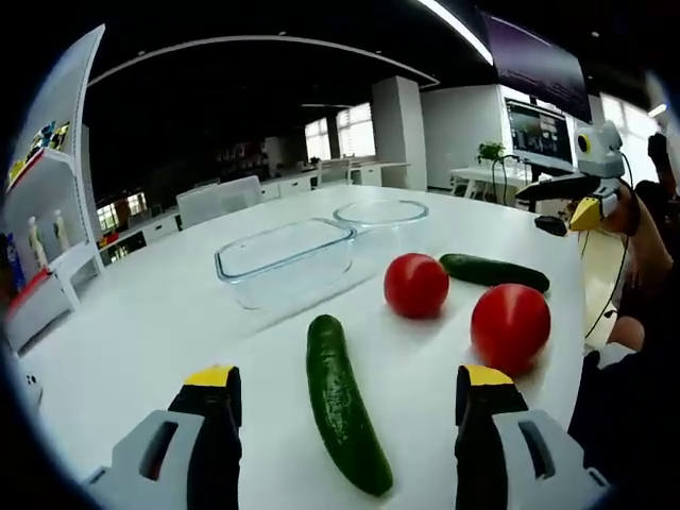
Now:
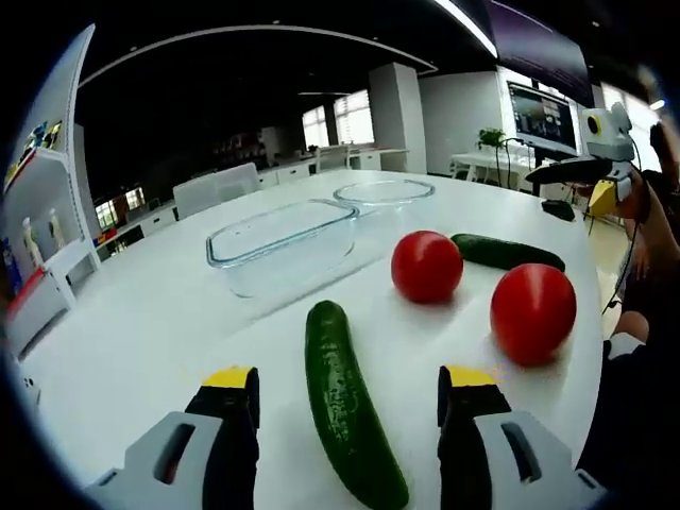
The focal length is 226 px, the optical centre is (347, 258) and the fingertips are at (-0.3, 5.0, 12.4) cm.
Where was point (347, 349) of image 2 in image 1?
[343, 356]
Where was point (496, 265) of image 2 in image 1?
[482, 282]
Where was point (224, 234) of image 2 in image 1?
[231, 249]
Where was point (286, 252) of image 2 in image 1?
[289, 269]
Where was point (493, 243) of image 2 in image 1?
[480, 263]
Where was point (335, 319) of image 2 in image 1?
[333, 330]
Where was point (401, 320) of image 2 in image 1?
[391, 332]
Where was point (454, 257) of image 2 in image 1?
[440, 277]
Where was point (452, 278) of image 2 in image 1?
[438, 296]
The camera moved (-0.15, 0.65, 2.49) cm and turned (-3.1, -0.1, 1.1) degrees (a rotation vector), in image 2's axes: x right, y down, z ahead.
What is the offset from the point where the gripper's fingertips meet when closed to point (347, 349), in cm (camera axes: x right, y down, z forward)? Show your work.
Same point in image 1: (343, 356)
Lens distortion: small
Without the rotation = (343, 356) rotated by (3.1, 0.1, -1.1) degrees = (345, 342)
Shift in y = 342 - 349 = -7 px, too small to triangulate
Depth ≈ 12.9 cm
Right of the camera ≈ 0.0 cm
Down from the camera ≈ 5.6 cm
Offset = (right, down, depth) - fingertips = (0.0, 5.6, 12.9) - (-0.3, 5.0, 12.4) = (0.3, 0.6, 0.5) cm
Between the fingers? yes
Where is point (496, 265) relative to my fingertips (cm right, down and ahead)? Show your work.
Same point in image 1: (482, 282)
Lens distortion: too large to triangulate
Depth ≈ 22.4 cm
Right of the camera ≈ 17.7 cm
Down from the camera ≈ 0.8 cm
Offset = (right, down, depth) - fingertips = (17.7, 0.8, 22.4) - (-0.3, 5.0, 12.4) = (18.0, -4.2, 10.0) cm
Between the fingers? no
